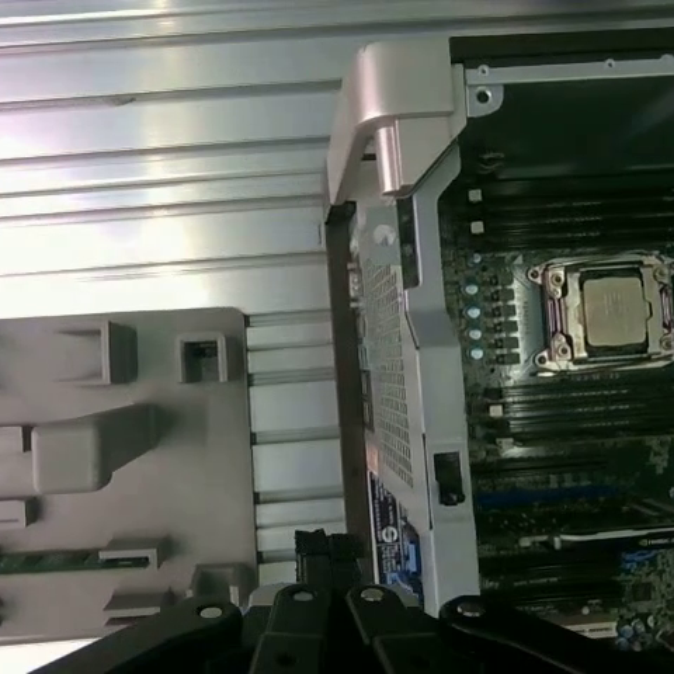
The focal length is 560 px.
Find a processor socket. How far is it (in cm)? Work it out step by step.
Position in the image: (608, 305)
Edges: (544, 318), (671, 307)
Apparent size = √((671 - 544)² + (318 - 307)²) = 127 px
Real size ≈ 8.5 cm
Depth = focal length · real size / apparent size = 560 · 8.5 / 127 = 37.5 cm
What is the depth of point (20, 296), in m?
0.373
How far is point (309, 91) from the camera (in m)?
0.383
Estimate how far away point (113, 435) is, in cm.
25.6
